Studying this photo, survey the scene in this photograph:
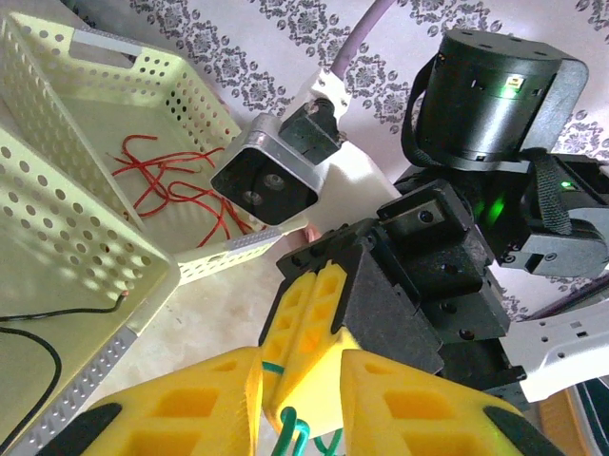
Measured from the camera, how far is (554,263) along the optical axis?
0.709ft

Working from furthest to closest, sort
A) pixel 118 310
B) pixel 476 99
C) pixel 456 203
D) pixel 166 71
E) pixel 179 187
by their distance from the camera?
pixel 166 71, pixel 179 187, pixel 118 310, pixel 476 99, pixel 456 203

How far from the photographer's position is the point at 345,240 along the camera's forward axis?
0.515 feet

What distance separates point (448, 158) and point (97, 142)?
0.372m

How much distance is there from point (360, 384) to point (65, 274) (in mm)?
294

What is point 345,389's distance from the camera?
0.085 meters

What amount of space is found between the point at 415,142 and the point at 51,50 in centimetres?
38.1

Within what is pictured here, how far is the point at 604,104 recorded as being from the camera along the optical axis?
0.515m

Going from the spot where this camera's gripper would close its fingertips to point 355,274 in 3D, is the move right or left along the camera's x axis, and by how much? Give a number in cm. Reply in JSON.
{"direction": "right", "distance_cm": 2.0}

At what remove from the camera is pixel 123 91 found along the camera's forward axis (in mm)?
469

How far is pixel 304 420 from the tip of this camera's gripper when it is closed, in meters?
0.042

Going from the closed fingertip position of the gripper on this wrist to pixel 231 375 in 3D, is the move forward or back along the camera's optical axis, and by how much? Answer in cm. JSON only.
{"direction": "back", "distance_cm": 1.8}

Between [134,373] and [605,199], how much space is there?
33.9 cm

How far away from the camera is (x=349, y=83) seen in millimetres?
581

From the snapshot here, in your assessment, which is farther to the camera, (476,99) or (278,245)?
(278,245)

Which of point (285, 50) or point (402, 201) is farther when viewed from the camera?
point (285, 50)

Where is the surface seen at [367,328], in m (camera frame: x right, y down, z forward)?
(0.024, 0.034, 0.131)

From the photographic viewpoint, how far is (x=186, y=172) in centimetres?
47.4

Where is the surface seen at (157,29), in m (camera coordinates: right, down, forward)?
(-0.233, -0.334, 0.614)

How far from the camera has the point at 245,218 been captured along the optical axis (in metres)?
0.478

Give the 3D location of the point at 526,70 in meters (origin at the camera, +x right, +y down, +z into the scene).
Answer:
(0.104, -0.073, 0.169)

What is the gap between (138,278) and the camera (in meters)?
0.277

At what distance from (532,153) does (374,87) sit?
414mm

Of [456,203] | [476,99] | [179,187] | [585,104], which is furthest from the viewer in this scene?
[585,104]

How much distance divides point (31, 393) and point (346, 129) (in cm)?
53.0

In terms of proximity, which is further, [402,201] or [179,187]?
[179,187]

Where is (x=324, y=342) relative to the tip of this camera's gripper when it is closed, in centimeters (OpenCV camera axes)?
(0.8, 0.4, 3.3)
